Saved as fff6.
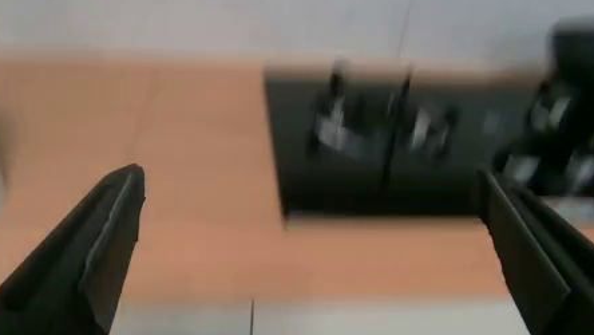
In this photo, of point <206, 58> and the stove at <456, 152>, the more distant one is point <206, 58>.
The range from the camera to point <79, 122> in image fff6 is 564 mm.
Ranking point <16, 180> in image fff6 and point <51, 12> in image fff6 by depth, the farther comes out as point <51, 12> in image fff6.
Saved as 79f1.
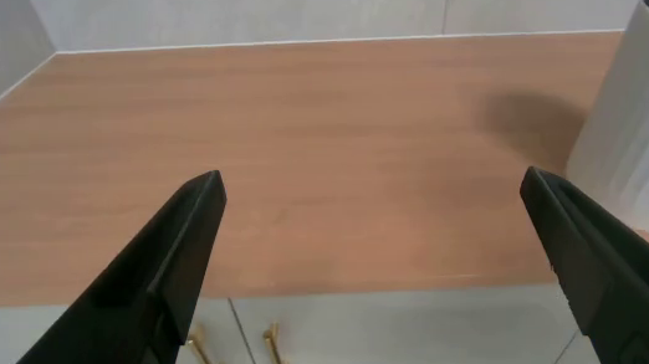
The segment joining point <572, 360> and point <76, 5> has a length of 1043 mm.
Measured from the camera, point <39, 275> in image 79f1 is 406 mm away.
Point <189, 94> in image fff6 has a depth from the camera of 649 mm.
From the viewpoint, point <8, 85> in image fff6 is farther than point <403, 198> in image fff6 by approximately 112 mm.
